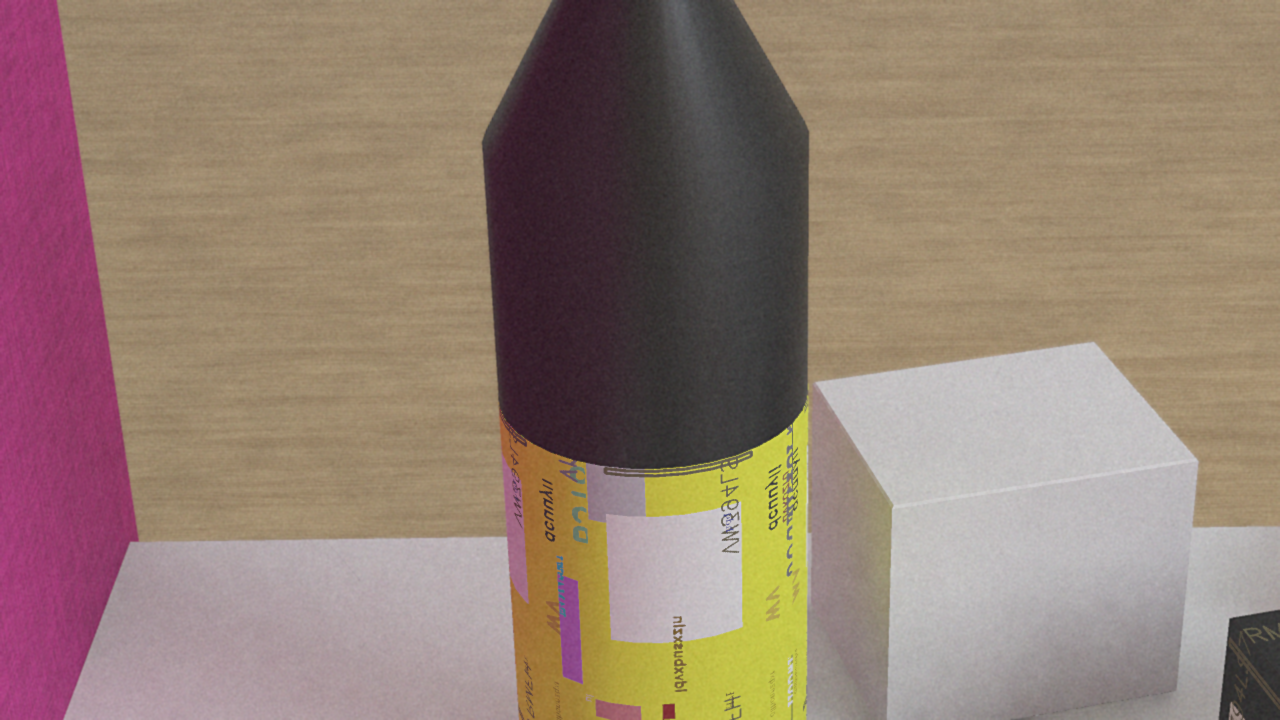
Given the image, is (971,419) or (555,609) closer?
(555,609)

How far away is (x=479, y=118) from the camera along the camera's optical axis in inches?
110.98

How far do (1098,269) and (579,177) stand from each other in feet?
6.167

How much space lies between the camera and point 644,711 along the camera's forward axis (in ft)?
2.242

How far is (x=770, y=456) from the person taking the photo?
25.94 inches

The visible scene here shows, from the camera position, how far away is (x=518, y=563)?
68.9 cm

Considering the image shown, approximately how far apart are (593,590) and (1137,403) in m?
0.224

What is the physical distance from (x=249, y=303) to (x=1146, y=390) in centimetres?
88.5

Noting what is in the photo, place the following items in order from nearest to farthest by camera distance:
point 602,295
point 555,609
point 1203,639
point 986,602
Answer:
point 602,295, point 555,609, point 986,602, point 1203,639

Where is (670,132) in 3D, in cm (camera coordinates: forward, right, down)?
(60.8, 0.8, -5.7)

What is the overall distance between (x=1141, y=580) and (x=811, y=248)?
1718 mm

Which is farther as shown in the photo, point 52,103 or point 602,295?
point 52,103

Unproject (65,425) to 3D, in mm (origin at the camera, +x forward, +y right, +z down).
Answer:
(820, -196, 22)

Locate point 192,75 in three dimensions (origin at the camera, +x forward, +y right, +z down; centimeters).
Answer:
(296.5, -55.1, -35.0)

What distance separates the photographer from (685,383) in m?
0.633

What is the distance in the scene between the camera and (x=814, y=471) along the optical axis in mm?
829

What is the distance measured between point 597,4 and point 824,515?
0.879 feet

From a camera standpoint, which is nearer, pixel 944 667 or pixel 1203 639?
pixel 944 667

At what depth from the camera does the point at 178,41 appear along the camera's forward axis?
306.9 cm

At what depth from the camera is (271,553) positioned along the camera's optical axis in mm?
899

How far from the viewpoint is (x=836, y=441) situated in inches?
31.35

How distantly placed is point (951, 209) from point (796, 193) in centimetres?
195.5

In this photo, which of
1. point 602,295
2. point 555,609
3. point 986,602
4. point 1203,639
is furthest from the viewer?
point 1203,639
